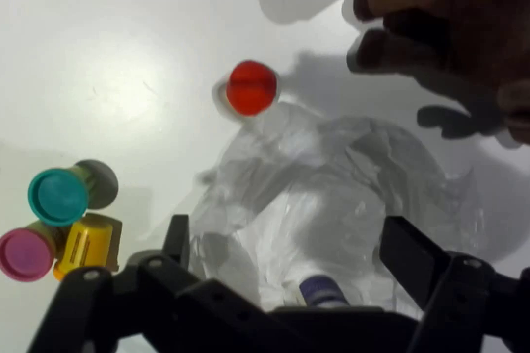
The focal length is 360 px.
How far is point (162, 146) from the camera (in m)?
0.358
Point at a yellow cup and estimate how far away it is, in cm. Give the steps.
Pixel: (86, 245)
Endpoints: (66, 243), (106, 260)
Apparent span = √((106 - 66)² + (260 - 243)²) = 43 px
True span ≈ 4.1 cm
Depth = focal length · true span / apparent span = 360 · 4.1 / 43 = 34.3 cm
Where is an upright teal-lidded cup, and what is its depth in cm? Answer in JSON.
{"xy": [60, 196], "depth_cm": 31.8}
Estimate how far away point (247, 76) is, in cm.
30.0
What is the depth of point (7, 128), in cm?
35.6
